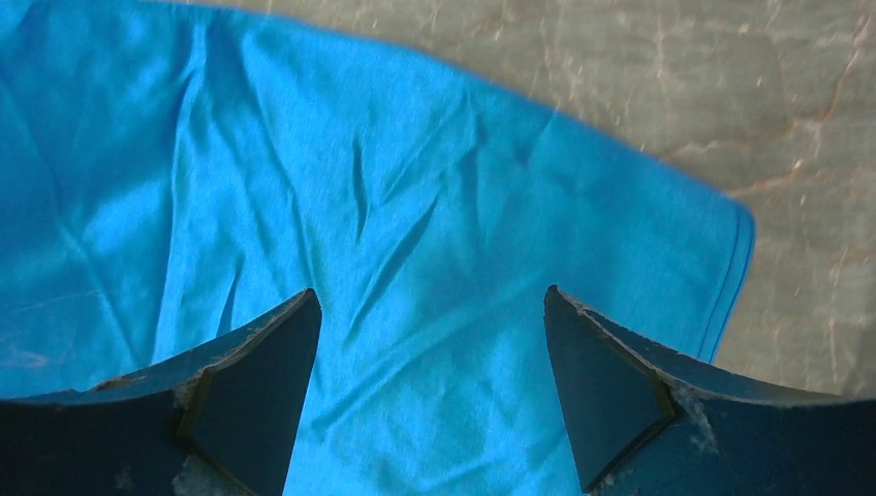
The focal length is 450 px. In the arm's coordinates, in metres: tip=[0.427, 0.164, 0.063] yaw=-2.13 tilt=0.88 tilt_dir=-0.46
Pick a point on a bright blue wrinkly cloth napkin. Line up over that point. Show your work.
Bright blue wrinkly cloth napkin: pixel (250, 157)
Where the gripper would land: (446, 285)
Gap right in the picture ≈ -0.093 m
Gap up in the picture ≈ 0.060 m
Picture right, in the arm's axes = (cos(yaw), sin(yaw)) = (cos(-2.13), sin(-2.13)) = (-0.531, -0.848)
Picture up, in the arm's axes = (-sin(yaw), cos(yaw)) = (0.848, -0.531)
Move = gap right · picture right + gap up · picture up = -0.093 · (-0.531, -0.848) + 0.060 · (0.848, -0.531) = (0.100, 0.047) m
Goal = tip + move = (0.427, 0.164) + (0.100, 0.047) = (0.527, 0.211) m
Length of the move = √(0.100² + 0.047²) = 0.110 m
Lined up to begin with (within 0.02 m)? 0.110 ≥ 0.02, so no
